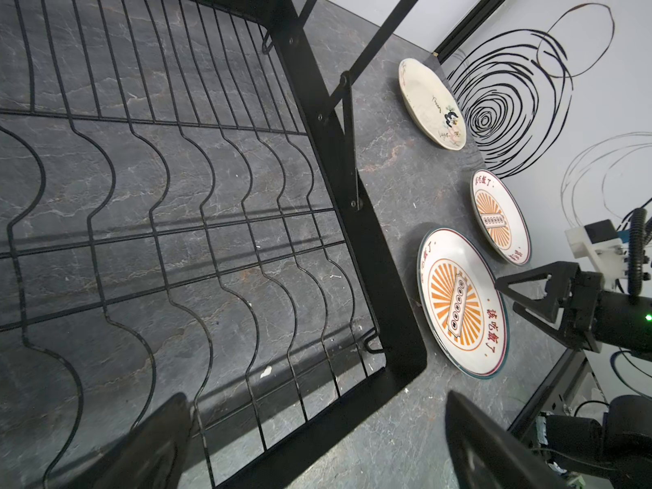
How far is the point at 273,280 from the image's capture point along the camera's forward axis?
25.1 cm

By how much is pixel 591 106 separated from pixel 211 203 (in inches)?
28.85

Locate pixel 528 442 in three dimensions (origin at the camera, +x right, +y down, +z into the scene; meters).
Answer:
(0.275, 0.252, 0.376)

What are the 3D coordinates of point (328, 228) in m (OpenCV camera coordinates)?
(0.002, -0.016, 0.309)

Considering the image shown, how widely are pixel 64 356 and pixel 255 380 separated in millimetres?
123

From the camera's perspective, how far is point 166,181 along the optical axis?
0.749ft

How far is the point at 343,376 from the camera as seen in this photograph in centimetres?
26.4

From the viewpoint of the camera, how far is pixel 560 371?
0.52 metres

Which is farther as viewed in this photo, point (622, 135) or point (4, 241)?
point (622, 135)

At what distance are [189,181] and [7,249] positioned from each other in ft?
0.39

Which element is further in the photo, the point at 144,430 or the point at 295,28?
the point at 295,28

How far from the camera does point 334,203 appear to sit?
0.30 m

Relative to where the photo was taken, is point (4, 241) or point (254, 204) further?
point (254, 204)

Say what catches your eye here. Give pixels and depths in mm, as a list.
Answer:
- cream floral plate (430, 106): 573 mm

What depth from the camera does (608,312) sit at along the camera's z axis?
1.007ft

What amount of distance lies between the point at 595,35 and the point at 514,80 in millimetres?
133

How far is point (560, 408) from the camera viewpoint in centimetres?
45.5

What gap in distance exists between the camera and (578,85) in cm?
56.9
